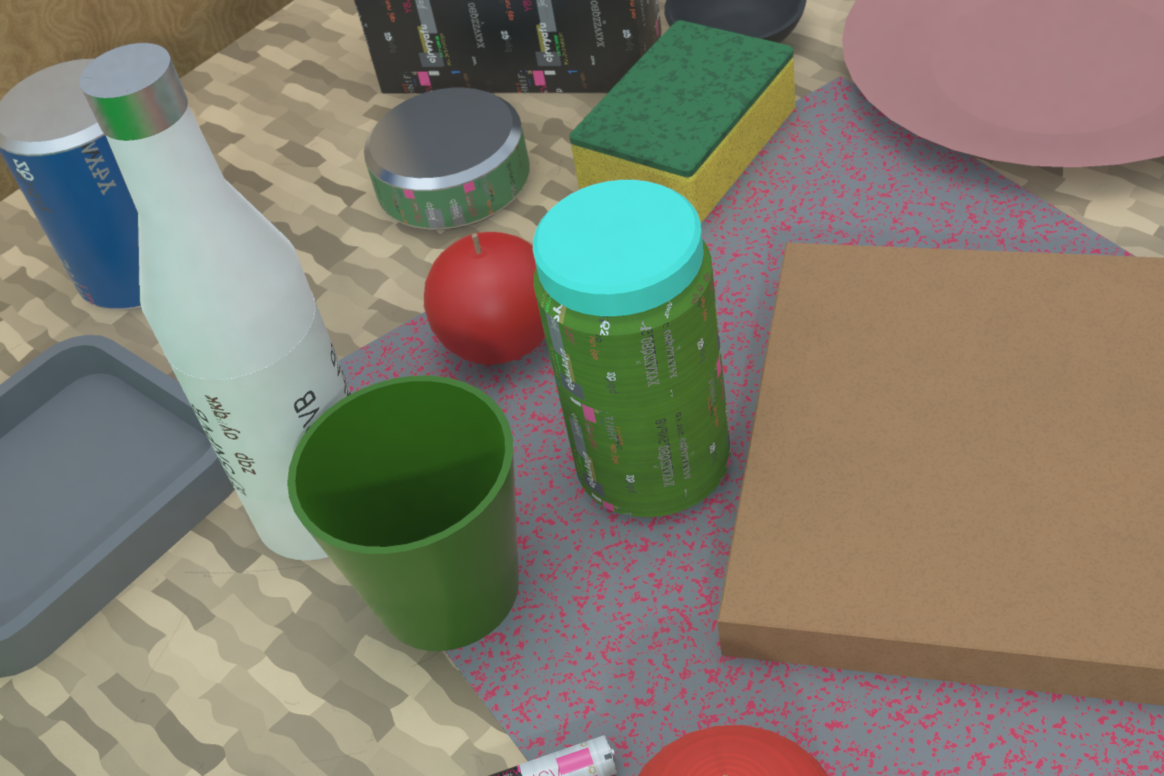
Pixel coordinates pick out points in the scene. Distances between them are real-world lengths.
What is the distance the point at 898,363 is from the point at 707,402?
0.319 feet

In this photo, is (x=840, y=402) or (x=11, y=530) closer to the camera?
(x=840, y=402)

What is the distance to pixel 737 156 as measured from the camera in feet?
2.373

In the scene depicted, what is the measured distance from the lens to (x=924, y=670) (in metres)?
0.520

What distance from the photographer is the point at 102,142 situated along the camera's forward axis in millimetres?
662

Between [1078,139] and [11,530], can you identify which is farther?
[1078,139]

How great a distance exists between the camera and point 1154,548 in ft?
1.705

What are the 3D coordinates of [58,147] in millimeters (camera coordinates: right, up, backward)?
(-243, 112, -655)

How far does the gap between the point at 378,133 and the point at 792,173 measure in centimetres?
22.0

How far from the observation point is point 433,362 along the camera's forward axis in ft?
2.217

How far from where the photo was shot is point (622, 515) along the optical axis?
597mm

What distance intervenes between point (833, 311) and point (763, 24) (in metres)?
0.265

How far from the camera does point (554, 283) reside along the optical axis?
1.662ft

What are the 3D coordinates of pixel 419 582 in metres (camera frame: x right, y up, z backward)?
(-0.059, -0.071, -0.513)

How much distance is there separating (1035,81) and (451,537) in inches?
17.31

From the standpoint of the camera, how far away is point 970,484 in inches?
21.68

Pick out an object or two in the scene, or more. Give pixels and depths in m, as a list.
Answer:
- jar [635, 345]: 0.512 m
- sponge [688, 114]: 0.713 m

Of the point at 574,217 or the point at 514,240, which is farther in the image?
the point at 514,240
